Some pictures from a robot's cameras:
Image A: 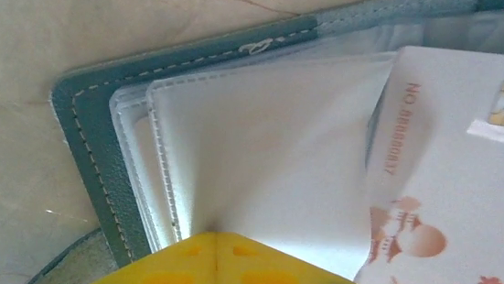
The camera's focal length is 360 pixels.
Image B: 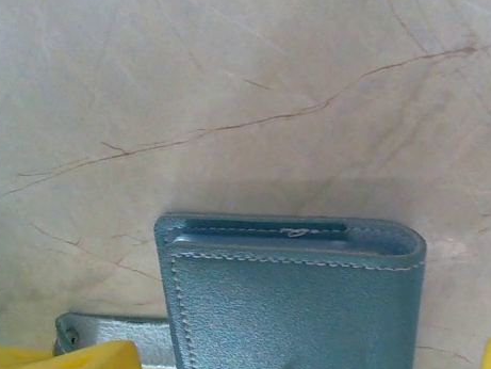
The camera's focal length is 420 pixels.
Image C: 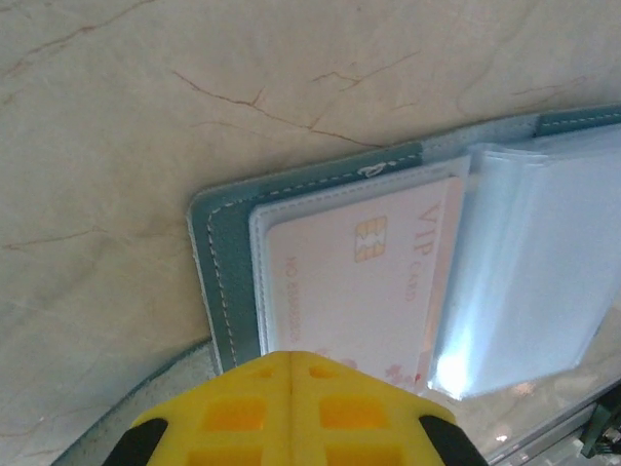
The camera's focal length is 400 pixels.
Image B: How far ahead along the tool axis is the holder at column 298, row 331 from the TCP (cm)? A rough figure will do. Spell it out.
Two centimetres
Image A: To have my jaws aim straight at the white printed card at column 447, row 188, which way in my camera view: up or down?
Up
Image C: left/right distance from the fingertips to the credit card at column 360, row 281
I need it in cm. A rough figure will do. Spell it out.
Two centimetres to the right
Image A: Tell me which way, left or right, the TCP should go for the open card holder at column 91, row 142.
Left
